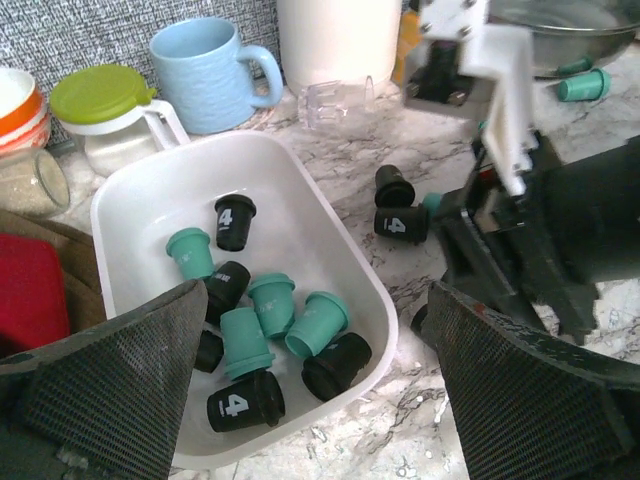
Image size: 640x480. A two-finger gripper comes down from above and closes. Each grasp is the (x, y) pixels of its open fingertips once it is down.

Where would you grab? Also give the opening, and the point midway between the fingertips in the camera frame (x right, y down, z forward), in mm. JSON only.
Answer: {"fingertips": [[546, 86], [613, 102]], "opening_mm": 74, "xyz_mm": [307, -174, 458]}

